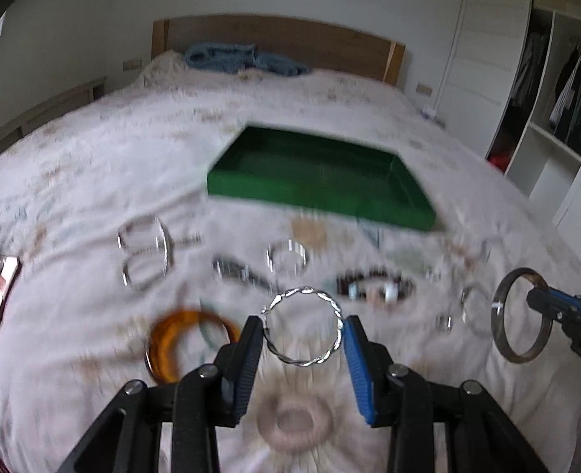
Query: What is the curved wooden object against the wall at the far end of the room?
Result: It is the headboard of a bed.
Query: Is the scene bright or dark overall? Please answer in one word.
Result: Bright
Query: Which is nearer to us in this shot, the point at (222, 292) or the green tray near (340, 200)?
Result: the point at (222, 292)
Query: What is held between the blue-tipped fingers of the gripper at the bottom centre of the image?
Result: A thin, silver-coloured bangle
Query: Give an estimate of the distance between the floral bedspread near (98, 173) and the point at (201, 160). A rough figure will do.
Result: 7 inches
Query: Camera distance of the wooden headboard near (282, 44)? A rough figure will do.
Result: 56 inches
